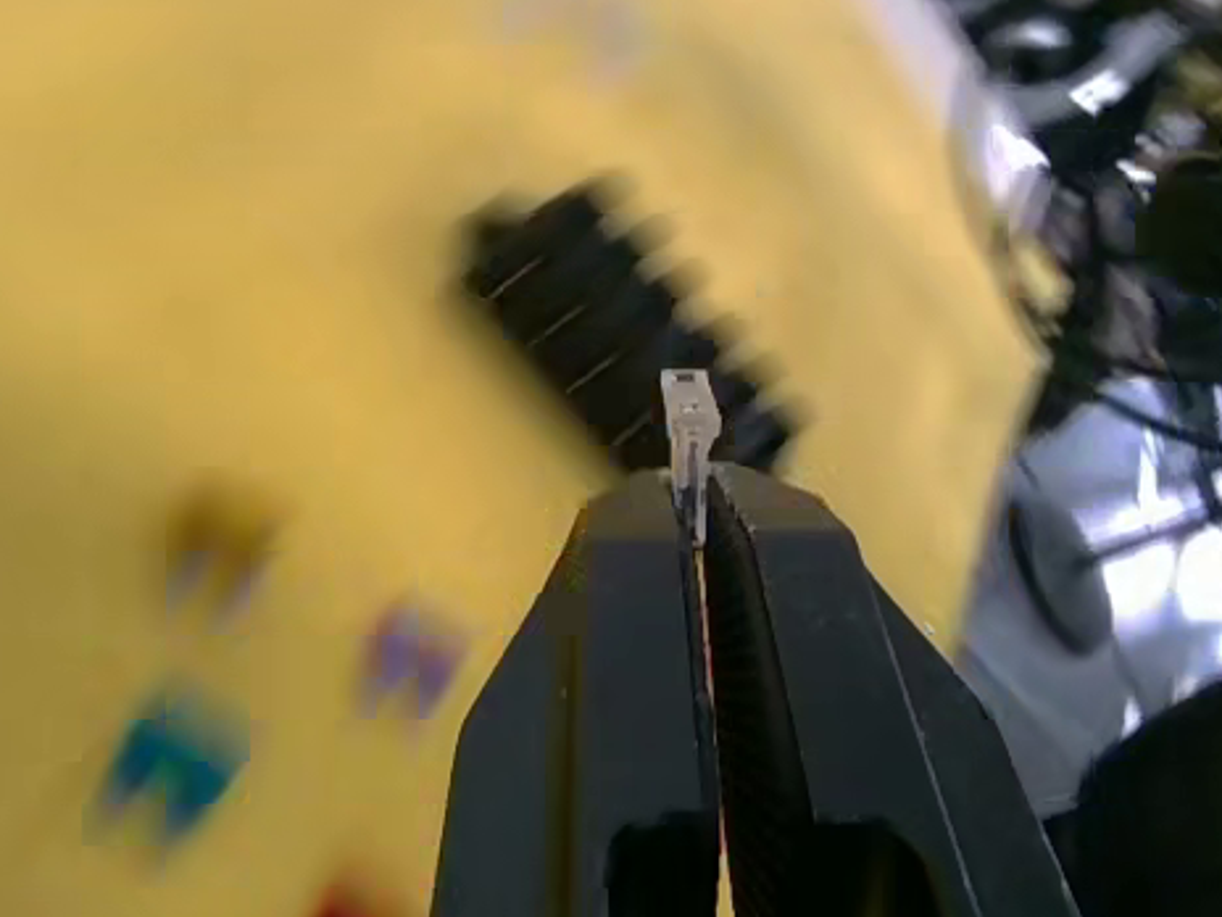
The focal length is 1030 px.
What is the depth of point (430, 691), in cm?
20.9
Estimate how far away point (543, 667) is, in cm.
6.9
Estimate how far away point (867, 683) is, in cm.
6.5
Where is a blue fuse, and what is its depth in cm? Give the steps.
Position in the image: (180, 754)
Edges: (123, 745), (223, 793)
Size in the image = sqrt((223 - 123)^2 + (793 - 745)^2) = 111 px
Physical size: about 1.8 cm
Depth = focal length * physical size / size in the image = 1030 * 1.8 / 111 = 16.7 cm
